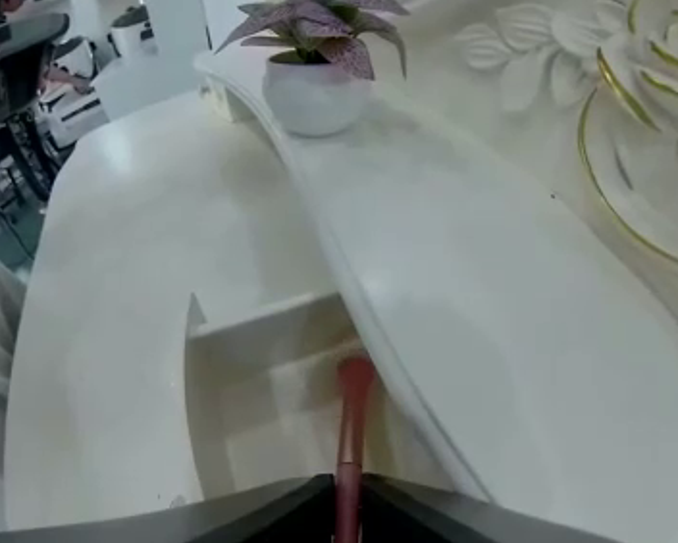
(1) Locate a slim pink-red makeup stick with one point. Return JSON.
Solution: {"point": [353, 447]}
